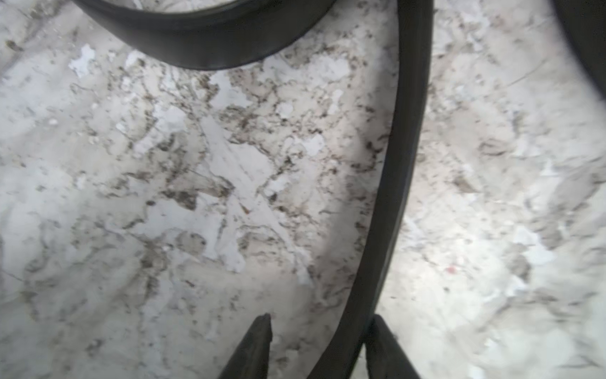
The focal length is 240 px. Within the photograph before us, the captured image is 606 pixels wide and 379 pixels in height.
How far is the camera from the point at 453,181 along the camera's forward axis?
11.0 cm

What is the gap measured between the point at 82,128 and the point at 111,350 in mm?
105

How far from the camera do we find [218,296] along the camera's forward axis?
0.117 metres

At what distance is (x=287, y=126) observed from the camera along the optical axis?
118 millimetres

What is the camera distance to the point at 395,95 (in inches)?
4.51

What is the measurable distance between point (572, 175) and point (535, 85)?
4.3 centimetres

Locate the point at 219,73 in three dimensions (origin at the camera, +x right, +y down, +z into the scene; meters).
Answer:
(-0.042, -0.055, 0.122)

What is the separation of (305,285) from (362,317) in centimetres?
3.4

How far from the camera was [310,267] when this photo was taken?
11.4cm

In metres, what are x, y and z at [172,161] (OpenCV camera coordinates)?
(-0.065, -0.013, 0.122)

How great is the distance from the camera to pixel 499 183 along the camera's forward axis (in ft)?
0.357

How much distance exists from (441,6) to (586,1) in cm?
6.3

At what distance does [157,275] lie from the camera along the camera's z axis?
0.393 ft

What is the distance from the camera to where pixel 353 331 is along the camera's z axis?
0.288ft

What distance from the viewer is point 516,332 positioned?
0.106 m

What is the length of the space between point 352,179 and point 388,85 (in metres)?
0.047

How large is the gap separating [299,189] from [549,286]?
0.123m

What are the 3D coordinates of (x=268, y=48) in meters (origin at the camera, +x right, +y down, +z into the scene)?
(-0.016, -0.062, 0.114)

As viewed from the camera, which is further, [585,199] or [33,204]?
[33,204]
